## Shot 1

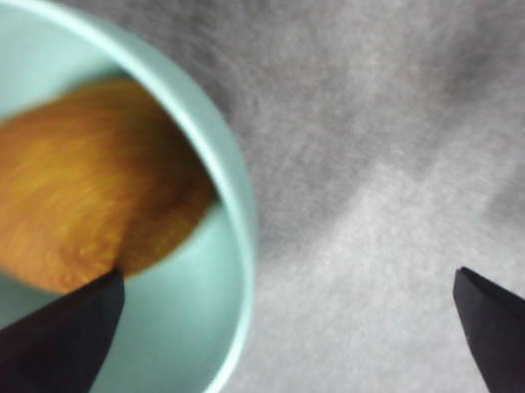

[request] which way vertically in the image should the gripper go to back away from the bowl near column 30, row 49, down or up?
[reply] down
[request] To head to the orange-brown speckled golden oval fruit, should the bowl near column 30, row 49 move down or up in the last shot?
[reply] down
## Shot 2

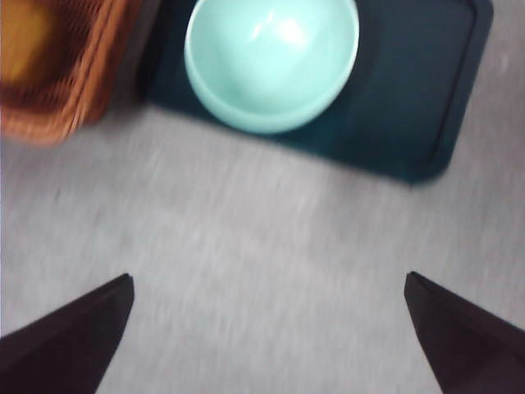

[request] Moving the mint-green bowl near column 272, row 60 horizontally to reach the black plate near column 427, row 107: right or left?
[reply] right
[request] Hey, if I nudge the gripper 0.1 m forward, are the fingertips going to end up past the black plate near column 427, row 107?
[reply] no
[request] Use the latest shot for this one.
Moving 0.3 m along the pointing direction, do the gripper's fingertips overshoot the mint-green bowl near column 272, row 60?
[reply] yes
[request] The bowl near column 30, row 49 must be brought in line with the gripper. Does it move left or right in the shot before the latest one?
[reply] right
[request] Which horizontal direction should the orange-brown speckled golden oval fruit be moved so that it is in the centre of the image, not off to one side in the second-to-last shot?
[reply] right
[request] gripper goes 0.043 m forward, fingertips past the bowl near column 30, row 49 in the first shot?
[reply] yes
